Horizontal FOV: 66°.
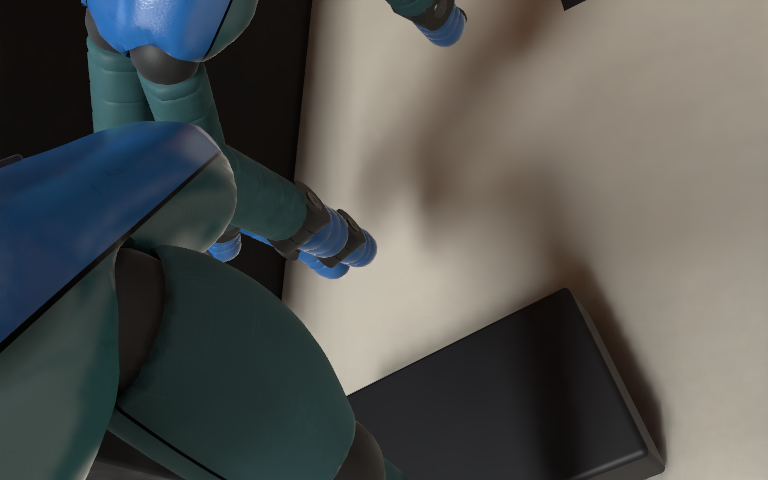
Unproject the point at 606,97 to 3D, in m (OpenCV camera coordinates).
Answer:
(0.099, -0.064, 0.266)

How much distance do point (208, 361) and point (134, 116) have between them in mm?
118

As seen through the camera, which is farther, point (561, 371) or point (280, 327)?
point (561, 371)

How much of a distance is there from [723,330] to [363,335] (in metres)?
0.147

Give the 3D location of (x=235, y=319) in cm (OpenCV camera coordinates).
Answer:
(-2.1, 1.1, 8.5)

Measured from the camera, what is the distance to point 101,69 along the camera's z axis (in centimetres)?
16.4

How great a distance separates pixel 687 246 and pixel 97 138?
0.194 meters

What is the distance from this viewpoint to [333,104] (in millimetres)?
384

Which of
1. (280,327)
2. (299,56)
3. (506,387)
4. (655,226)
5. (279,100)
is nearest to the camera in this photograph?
(280,327)

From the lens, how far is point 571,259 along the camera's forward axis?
0.779 ft

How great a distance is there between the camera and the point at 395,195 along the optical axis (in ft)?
1.021

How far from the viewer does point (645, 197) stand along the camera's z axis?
233 mm

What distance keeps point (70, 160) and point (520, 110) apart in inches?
9.32

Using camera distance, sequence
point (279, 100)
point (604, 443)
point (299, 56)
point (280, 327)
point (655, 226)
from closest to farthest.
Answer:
point (280, 327)
point (604, 443)
point (655, 226)
point (279, 100)
point (299, 56)

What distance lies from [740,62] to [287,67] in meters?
0.271

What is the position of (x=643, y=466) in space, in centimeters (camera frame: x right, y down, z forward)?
(7.6, 6.6, 17.4)

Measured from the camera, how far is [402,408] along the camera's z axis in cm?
21.6

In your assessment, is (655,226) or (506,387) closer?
(506,387)

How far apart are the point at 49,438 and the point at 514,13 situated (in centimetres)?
32.2

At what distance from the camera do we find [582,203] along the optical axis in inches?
9.72

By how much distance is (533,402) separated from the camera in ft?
0.626

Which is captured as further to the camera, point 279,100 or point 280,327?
point 279,100

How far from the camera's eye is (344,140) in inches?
14.14
